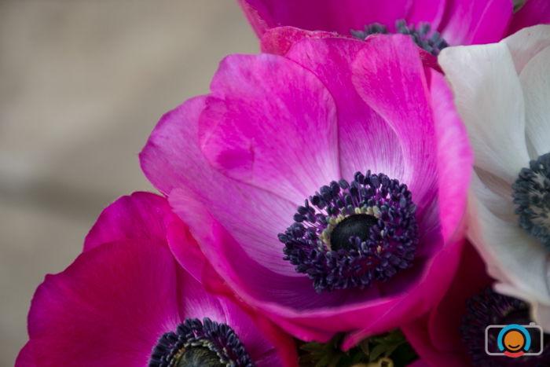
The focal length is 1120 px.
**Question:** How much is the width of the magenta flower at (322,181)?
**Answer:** Approximately 2.6 inches.

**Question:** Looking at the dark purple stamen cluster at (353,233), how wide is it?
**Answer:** Approximately 1.1 inches.

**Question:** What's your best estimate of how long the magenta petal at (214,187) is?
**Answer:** Approximately 1.6 inches.

